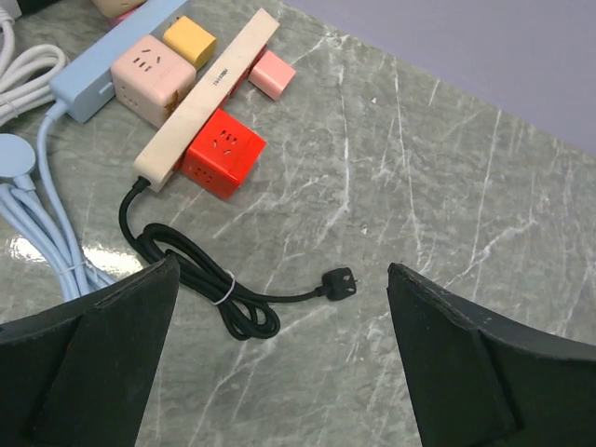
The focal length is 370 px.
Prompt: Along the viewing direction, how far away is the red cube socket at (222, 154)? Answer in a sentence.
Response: The camera sees the red cube socket at (222, 154) at a depth of 34.8 centimetres.

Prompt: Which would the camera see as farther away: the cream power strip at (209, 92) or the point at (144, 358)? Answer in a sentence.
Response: From the camera's viewpoint, the farther of the cream power strip at (209, 92) and the point at (144, 358) is the cream power strip at (209, 92).

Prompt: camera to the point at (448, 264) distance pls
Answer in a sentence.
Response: In camera coordinates, the point at (448, 264) has a depth of 52.9 centimetres.

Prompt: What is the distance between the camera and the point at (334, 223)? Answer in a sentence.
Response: From the lens, the point at (334, 223) is about 45.9 centimetres away.

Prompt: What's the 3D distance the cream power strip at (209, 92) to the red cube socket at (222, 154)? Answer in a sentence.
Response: Taking depth into account, the cream power strip at (209, 92) and the red cube socket at (222, 154) are 6.8 centimetres apart.

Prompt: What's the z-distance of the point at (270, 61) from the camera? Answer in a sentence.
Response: The z-distance from the camera to the point at (270, 61) is 42.5 centimetres.

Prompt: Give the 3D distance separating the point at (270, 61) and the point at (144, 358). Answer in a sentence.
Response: The point at (270, 61) and the point at (144, 358) are 38.7 centimetres apart.

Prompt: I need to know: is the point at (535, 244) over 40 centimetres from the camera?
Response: Yep

